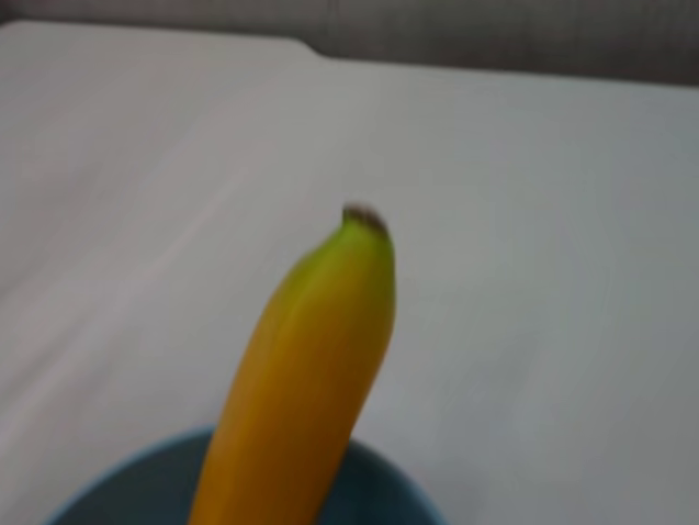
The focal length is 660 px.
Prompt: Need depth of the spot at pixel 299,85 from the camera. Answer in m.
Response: I'd estimate 0.523 m.

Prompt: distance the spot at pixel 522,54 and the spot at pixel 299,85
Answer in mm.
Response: I get 170 mm.

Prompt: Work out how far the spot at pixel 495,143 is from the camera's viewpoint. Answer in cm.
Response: Depth: 42.4 cm.

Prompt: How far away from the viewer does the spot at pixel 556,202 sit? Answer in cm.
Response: Looks like 37.6 cm.

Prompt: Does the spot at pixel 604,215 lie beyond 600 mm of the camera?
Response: No

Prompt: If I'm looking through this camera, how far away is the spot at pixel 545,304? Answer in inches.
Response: I'd estimate 12.9 in.

